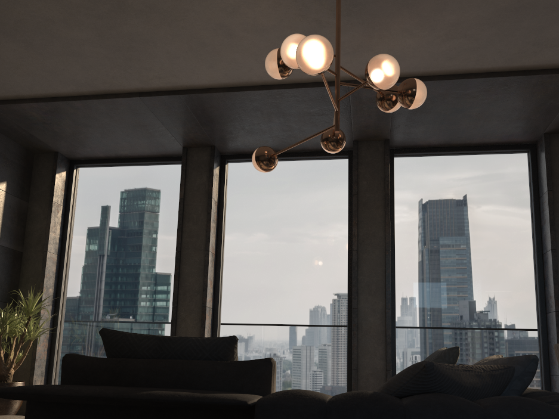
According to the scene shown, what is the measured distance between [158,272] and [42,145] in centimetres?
198

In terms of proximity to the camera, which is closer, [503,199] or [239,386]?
[239,386]

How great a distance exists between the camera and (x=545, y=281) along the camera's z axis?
206 inches

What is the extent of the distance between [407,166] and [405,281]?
1275 millimetres

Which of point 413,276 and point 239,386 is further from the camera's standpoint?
point 413,276

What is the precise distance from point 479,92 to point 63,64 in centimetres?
355

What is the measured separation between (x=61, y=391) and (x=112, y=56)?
3.43 meters

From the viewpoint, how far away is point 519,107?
493 cm

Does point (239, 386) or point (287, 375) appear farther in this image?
point (287, 375)

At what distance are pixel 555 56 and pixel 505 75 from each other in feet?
1.23

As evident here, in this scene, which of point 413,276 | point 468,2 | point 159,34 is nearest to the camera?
point 468,2

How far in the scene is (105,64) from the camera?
4536 mm

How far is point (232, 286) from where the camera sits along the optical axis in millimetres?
5820

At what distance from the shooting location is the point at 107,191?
252 inches

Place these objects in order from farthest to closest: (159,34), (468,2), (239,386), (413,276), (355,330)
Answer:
(413,276) > (355,330) > (159,34) > (468,2) > (239,386)

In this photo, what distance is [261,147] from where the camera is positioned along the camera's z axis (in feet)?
12.6

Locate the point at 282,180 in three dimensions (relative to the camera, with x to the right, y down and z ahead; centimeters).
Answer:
(3, -33, 607)

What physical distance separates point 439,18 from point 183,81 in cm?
219

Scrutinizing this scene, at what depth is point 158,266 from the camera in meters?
6.03

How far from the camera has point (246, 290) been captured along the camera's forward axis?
5.78 meters

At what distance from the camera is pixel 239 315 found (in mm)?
5717

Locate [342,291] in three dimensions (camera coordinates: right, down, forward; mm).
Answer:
(674, 878, 5607)

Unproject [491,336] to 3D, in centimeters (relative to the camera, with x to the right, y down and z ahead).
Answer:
(215, 129, 523)
